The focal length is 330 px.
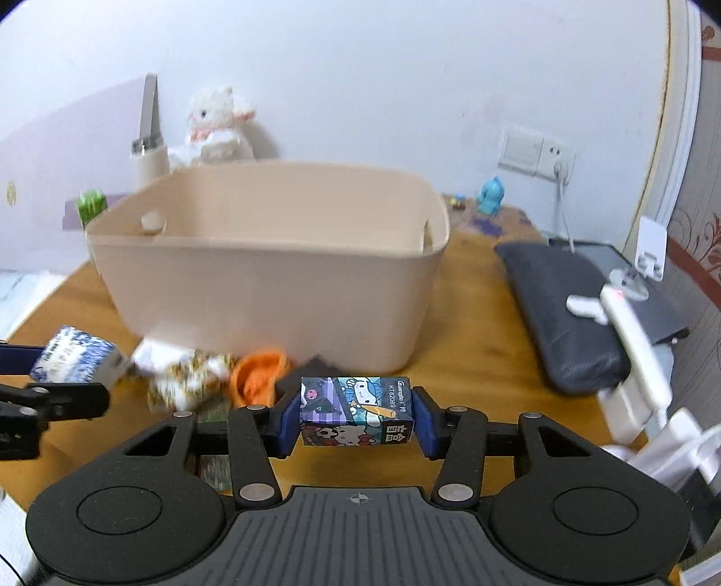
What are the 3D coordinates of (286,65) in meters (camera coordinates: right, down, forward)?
(-0.144, -0.510, 0.535)

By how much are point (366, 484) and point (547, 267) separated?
293mm

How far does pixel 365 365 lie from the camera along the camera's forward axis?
250 millimetres

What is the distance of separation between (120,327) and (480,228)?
543mm

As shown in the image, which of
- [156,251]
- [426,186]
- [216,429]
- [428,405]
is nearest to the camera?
[216,429]

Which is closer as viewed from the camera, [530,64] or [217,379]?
[217,379]

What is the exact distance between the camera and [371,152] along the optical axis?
2.094 feet

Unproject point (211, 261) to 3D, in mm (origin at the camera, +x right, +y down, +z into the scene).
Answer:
(-91, -34, 193)

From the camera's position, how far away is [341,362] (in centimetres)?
24.8

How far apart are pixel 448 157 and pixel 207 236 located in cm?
49.3

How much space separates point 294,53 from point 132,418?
68.2cm

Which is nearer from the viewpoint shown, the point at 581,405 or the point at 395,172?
the point at 581,405

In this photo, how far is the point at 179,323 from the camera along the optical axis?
9.38 inches

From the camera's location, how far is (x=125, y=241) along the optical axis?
191 mm

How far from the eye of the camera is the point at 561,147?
549 millimetres

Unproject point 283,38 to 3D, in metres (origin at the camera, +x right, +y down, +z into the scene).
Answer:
(-0.149, -0.561, 0.496)

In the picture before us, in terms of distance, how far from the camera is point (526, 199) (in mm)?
641

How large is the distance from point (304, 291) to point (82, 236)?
93.4 cm

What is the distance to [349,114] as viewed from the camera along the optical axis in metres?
0.594

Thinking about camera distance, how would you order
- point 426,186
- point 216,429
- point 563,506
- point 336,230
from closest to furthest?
point 563,506, point 216,429, point 426,186, point 336,230

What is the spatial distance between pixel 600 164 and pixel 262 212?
0.706 meters

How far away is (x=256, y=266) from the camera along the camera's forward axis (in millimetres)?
193

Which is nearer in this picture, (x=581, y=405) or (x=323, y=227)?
(x=581, y=405)
